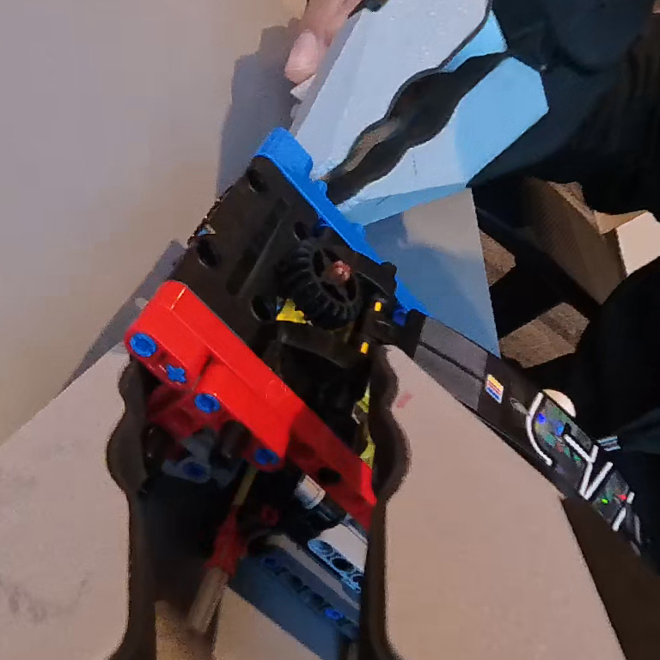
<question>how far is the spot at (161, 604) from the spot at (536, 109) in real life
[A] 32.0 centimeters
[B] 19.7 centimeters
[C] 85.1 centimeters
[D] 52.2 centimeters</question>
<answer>B</answer>
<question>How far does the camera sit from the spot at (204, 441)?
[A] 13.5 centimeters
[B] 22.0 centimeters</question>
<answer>A</answer>
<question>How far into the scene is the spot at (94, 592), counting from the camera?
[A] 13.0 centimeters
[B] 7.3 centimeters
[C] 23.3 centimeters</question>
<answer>B</answer>
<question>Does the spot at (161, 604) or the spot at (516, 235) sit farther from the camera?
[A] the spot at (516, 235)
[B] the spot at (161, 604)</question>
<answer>A</answer>
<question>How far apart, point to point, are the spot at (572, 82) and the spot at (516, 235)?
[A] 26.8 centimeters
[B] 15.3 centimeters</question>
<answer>A</answer>
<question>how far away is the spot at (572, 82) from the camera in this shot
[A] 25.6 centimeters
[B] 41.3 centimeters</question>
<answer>A</answer>
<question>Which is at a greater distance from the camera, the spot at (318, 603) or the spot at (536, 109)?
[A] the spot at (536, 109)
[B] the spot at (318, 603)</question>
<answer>A</answer>
